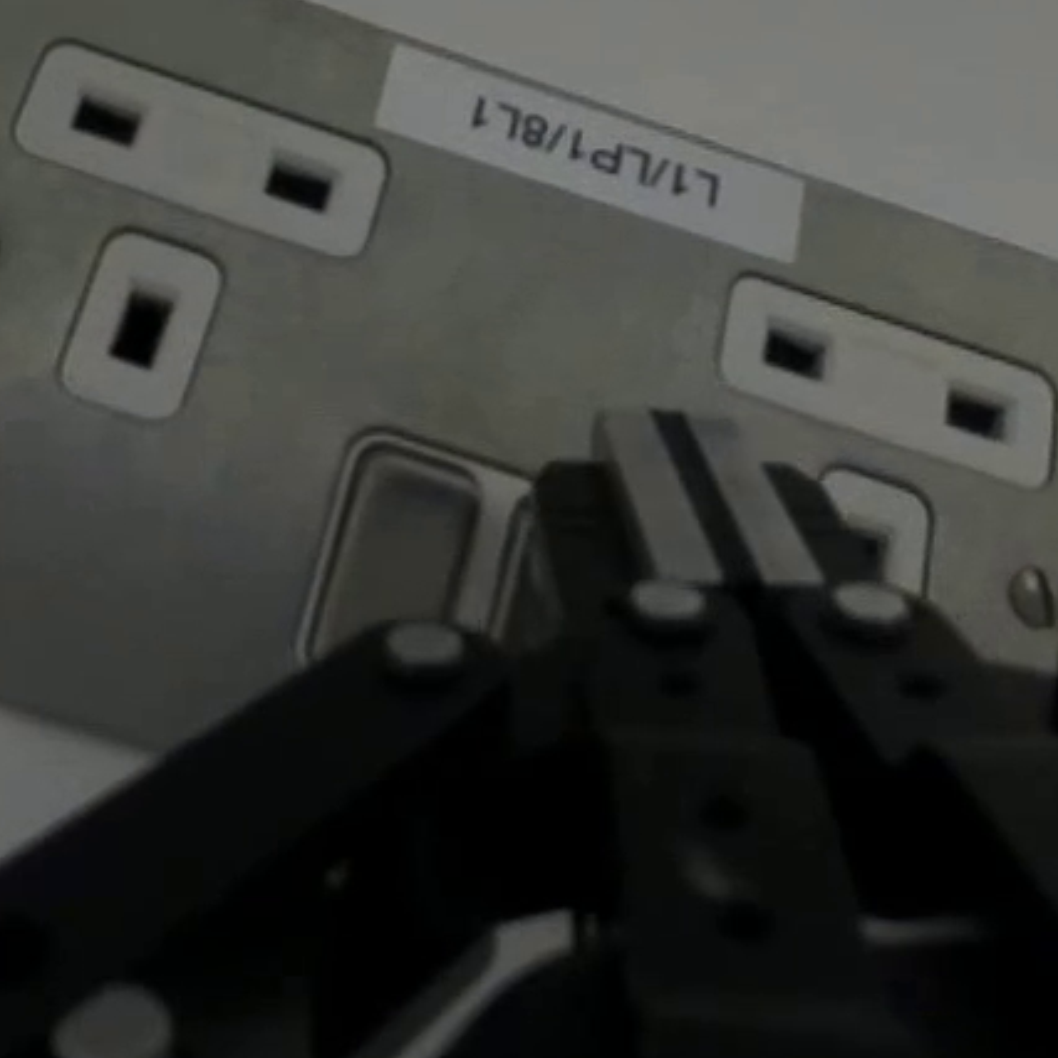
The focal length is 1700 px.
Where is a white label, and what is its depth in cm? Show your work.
Position in the image: (476, 115)
Edges: (385, 84), (799, 222)
Size in pixels = √((799 - 385)² + (222 - 84)²) = 436 px
Physical size ≈ 5.1 cm
Depth = focal length × physical size / size in pixels = 1700 × 5.1 / 436 = 19.9 cm
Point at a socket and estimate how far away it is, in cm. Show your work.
Position in the image: (135, 127)
Edges: (31, 91), (375, 210)
Size in pixels = √((375 - 31)² + (210 - 91)²) = 364 px
Physical size ≈ 4.0 cm
Depth = focal length × physical size / size in pixels = 1700 × 4.0 / 364 = 18.7 cm
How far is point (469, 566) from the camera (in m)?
0.173
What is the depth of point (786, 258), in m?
0.196
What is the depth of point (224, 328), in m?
0.179
